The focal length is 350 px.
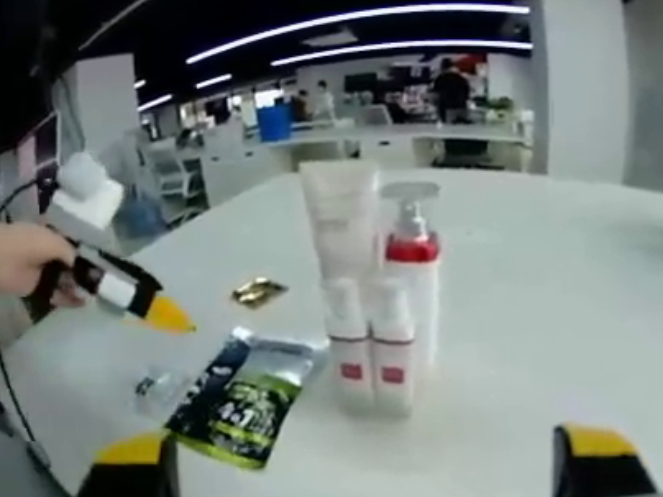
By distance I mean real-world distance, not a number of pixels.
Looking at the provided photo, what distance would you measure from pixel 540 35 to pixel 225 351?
9.664 ft

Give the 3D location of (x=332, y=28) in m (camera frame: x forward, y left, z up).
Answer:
(4.655, 0.071, 3.510)

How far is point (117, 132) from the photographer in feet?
12.580

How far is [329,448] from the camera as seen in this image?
227 mm

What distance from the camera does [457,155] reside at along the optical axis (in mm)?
3139

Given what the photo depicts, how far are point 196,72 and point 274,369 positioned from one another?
20.370ft

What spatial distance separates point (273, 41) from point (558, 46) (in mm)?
4326

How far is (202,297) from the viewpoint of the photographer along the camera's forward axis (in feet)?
1.573

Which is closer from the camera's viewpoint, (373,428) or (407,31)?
(373,428)

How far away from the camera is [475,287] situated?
15.96 inches

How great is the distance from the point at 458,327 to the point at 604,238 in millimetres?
417

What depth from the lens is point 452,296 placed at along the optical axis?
0.395 metres

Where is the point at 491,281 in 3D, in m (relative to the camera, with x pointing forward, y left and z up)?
(0.415, -0.209, -0.041)

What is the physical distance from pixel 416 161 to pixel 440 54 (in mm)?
3488

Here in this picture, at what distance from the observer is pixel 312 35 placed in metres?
4.757

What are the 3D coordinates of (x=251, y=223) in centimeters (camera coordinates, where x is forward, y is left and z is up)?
(77.3, 18.2, 5.8)

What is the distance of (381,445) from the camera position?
0.732 feet

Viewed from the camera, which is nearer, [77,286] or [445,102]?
[77,286]

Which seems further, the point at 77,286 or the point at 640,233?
the point at 640,233

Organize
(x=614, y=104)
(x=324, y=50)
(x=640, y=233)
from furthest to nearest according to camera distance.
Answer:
(x=324, y=50) → (x=614, y=104) → (x=640, y=233)

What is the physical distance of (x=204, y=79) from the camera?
5.196 meters

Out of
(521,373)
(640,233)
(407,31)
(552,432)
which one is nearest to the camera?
(552,432)

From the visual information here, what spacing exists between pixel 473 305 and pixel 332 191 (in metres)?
0.232
